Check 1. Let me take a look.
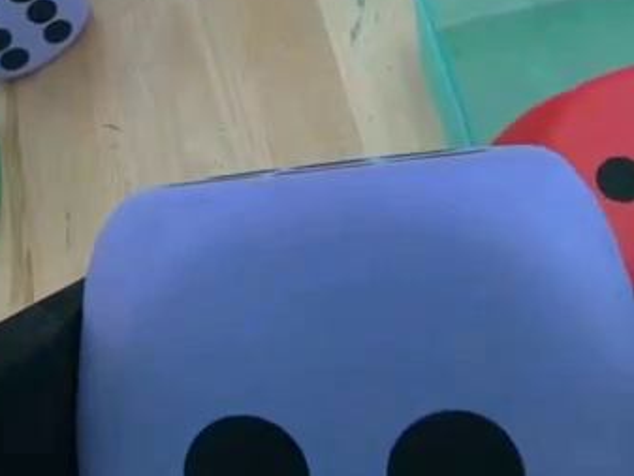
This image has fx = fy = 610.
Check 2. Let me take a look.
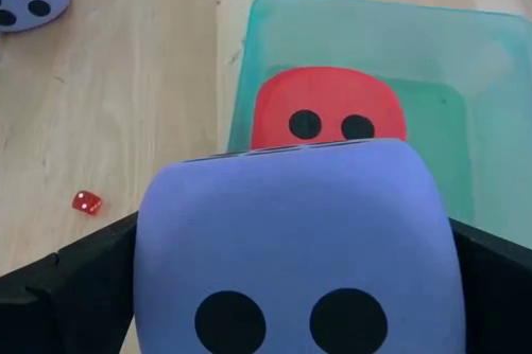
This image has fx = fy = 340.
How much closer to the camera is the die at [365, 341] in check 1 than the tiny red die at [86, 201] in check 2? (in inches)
6.5 inches.
